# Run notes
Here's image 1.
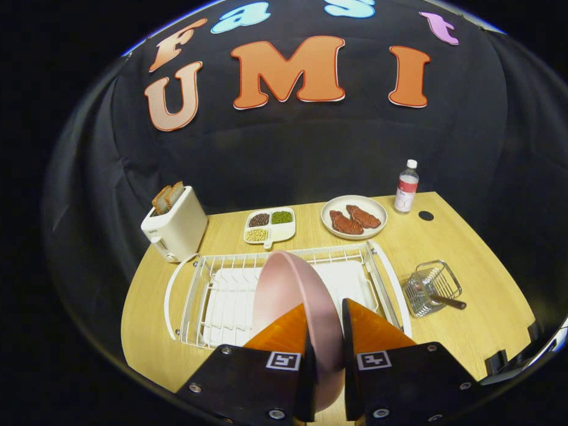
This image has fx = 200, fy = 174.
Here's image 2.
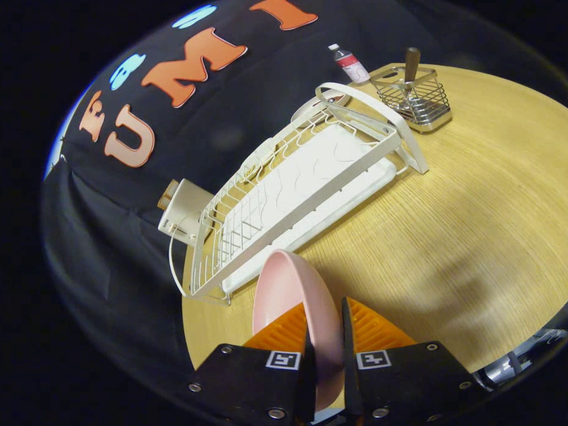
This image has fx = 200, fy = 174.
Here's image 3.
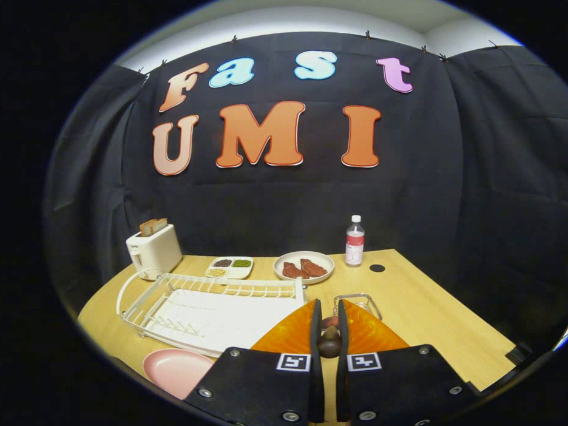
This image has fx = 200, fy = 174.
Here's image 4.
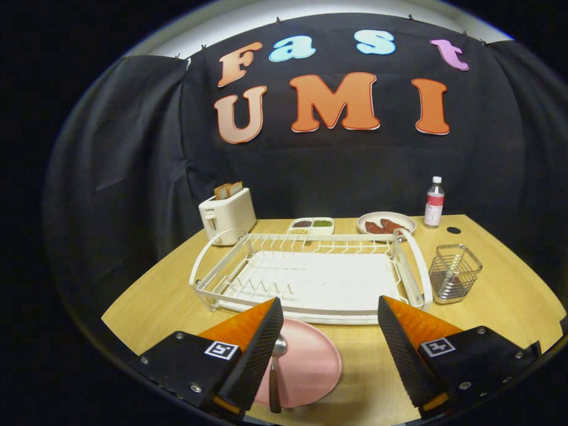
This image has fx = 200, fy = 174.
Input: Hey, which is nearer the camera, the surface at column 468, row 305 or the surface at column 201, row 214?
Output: surface at column 468, row 305
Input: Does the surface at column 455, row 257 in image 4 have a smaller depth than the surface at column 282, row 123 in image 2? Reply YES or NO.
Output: YES
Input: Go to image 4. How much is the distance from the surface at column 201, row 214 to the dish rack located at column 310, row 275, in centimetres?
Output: 39
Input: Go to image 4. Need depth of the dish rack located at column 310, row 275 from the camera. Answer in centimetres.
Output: 42
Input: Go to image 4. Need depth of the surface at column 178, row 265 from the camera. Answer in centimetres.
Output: 55
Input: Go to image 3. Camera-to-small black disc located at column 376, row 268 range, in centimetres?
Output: 56
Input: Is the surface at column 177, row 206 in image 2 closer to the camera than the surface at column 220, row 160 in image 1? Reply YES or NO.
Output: YES
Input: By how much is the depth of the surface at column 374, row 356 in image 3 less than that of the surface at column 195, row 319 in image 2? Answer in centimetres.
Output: 36
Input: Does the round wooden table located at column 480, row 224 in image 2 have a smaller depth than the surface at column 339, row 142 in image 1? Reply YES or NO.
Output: YES
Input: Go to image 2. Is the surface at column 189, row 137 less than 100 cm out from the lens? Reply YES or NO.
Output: YES
